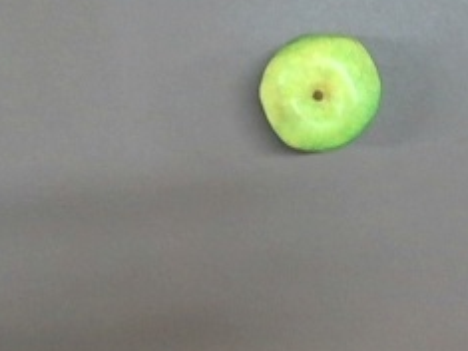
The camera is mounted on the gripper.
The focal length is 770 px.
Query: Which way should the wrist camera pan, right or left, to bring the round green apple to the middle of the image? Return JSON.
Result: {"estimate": "right"}
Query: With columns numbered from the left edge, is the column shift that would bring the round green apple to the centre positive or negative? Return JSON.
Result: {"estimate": "negative"}
